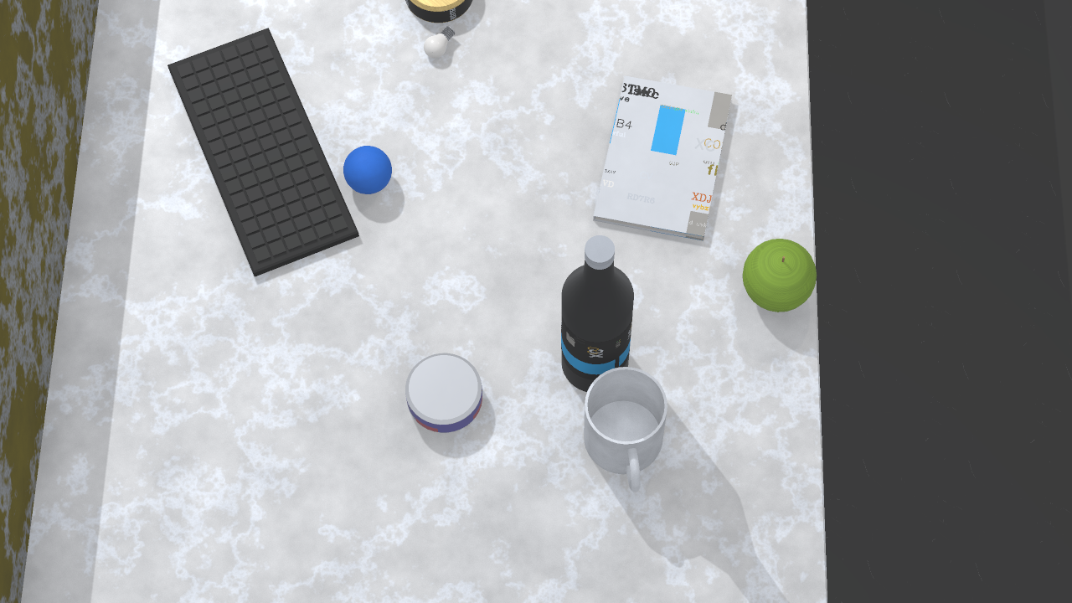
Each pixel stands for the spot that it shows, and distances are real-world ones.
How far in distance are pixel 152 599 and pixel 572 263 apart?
60.4 cm

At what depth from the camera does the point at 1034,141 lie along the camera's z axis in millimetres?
3077

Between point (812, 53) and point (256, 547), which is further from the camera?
point (812, 53)

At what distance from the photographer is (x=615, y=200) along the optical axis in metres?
2.34

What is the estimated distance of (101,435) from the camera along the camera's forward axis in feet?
7.35

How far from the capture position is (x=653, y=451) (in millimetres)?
2187

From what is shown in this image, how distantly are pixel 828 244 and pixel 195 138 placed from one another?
1.05m

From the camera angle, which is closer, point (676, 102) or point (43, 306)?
point (43, 306)

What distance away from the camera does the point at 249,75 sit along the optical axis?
240.7 centimetres

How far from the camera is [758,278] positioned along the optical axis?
88.10 inches

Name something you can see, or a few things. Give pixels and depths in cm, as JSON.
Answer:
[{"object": "bulb", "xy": [438, 43], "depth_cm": 240.9}, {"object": "ball", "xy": [367, 169], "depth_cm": 231.0}]

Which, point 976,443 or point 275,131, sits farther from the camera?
point 976,443

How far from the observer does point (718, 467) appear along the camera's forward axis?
87.30 inches

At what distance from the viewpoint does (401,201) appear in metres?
2.35

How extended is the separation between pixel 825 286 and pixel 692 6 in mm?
671

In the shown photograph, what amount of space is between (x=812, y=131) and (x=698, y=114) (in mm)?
746

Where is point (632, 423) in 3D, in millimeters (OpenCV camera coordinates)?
(108, 136, 2235)

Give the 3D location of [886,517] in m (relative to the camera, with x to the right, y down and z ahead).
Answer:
(0.496, 0.306, 2.839)
